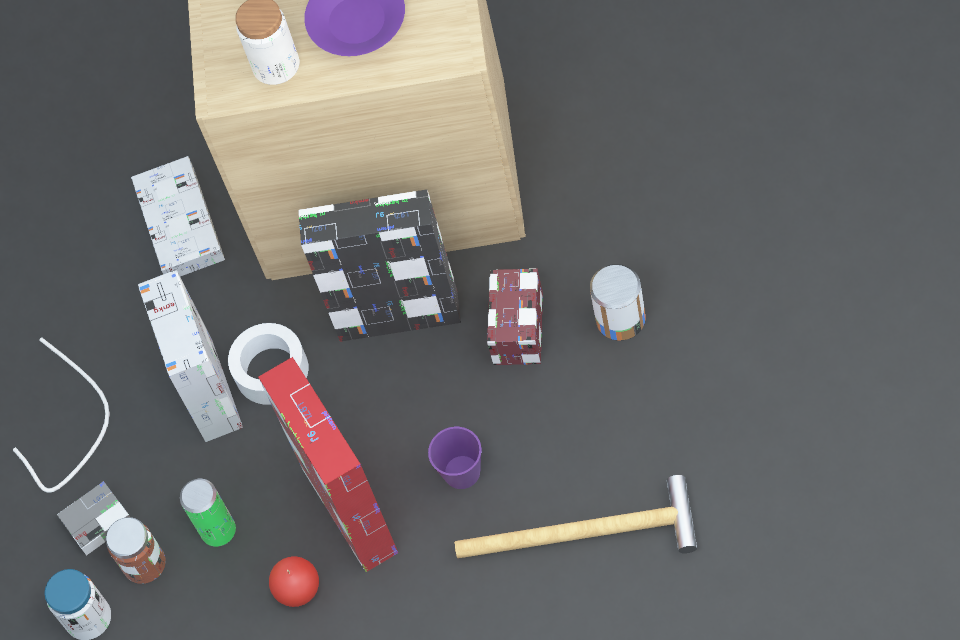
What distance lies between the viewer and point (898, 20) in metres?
3.803

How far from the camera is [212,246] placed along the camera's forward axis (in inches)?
147.06

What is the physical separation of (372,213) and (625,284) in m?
0.392

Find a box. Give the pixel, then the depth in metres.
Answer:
[515, 317], 3.563 metres

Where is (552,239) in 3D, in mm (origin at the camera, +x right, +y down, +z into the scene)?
(110, -123, 3703)

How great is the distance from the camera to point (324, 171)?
3.477m

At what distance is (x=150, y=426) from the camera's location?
3646 millimetres

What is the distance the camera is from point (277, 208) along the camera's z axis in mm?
3552

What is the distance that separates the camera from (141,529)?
135.75 inches

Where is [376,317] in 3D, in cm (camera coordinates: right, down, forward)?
(-15.4, -0.4, 361.4)

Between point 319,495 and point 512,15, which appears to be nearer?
point 319,495

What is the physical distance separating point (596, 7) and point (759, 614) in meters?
1.059

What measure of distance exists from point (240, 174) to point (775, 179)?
0.827 m

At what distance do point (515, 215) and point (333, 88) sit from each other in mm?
445

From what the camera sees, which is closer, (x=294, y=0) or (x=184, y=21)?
(x=294, y=0)

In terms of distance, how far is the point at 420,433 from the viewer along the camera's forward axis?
358.2 centimetres

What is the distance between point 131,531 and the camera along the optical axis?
344.9cm

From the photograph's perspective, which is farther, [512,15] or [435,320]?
[512,15]
